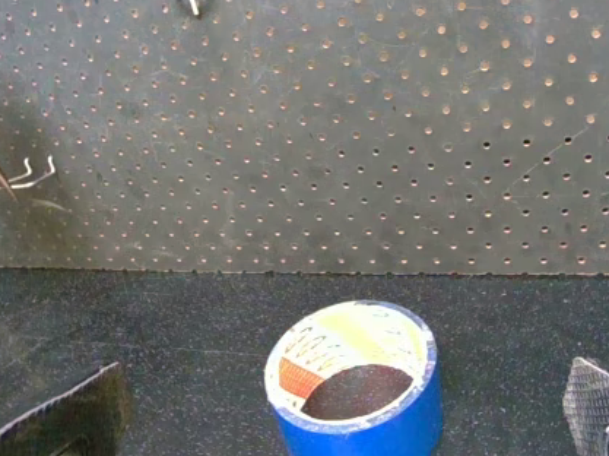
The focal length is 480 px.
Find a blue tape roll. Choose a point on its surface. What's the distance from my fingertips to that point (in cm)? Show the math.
Where the fingertips would meet: pixel (347, 368), depth ≈ 9.9 cm
Blue tape roll: pixel (376, 445), depth ≈ 22.1 cm
Ahead = object depth − fingertip depth = 22.1 − 9.9 = 12.2 cm
Right of the fingertips ≈ 1.3 cm
Down from the fingertips ≈ 7.3 cm
Total distance = √(ahead² + right² + down²) = √(12.2² + 1.3² + 7.3²) = 14.3 cm
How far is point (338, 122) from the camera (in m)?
0.35
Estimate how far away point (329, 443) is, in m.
0.22
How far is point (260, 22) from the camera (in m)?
0.33
